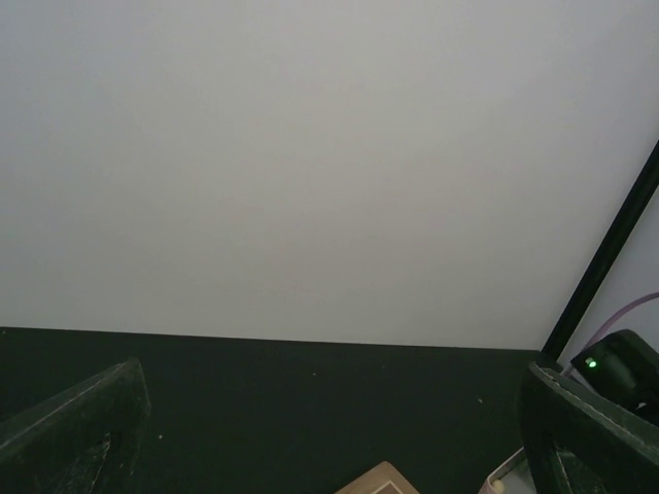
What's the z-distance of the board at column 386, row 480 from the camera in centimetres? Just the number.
46.8

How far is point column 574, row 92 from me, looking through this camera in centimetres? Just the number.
68.6

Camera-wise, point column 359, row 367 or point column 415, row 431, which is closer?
point column 415, row 431

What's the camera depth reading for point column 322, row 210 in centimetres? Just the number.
65.3

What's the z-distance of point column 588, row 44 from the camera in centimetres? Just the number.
65.3

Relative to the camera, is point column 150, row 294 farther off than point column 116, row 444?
Yes

